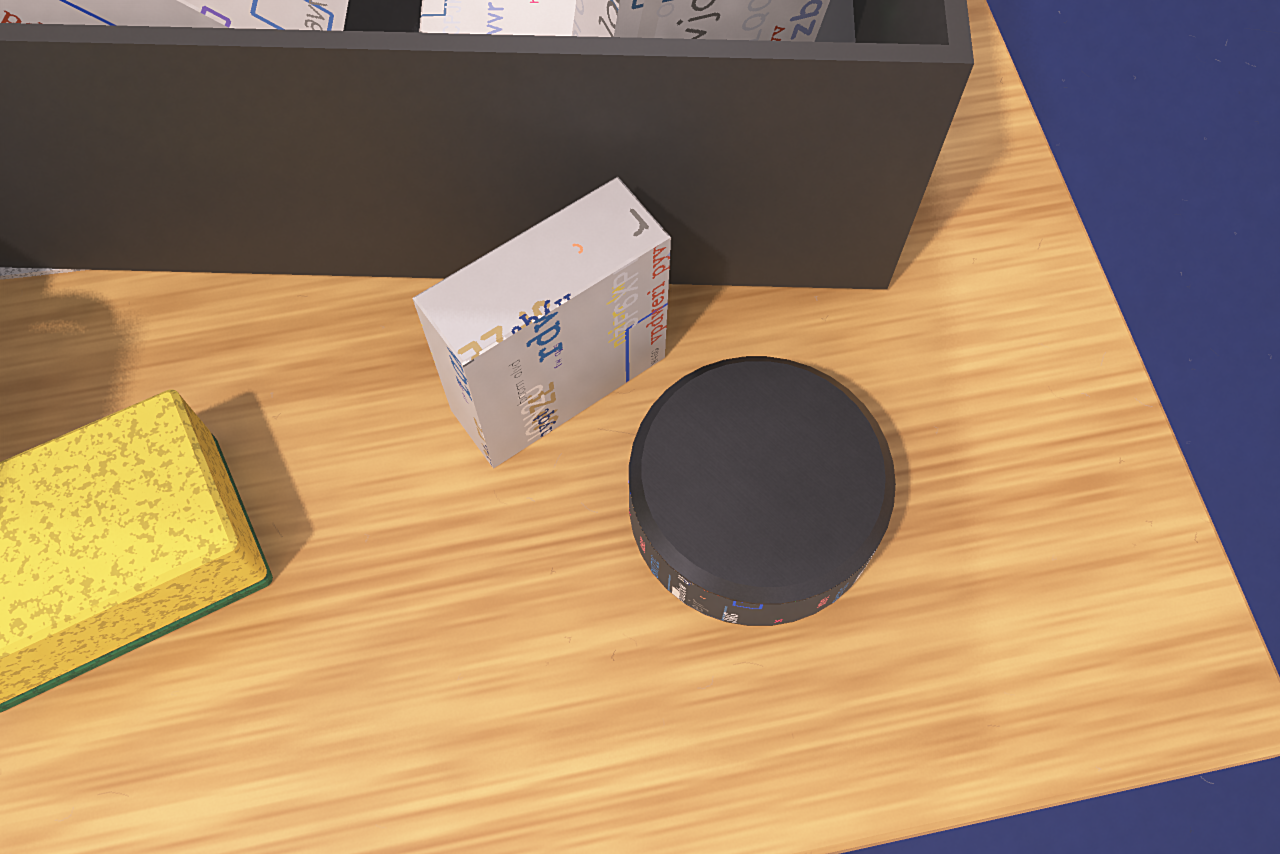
the box at pixel x=550, y=320 z distance from camera ... 33.9 cm
the surface at x=254, y=801 z distance from camera ... 35.3 cm
the can at pixel x=759, y=490 z distance from camera ... 35.8 cm
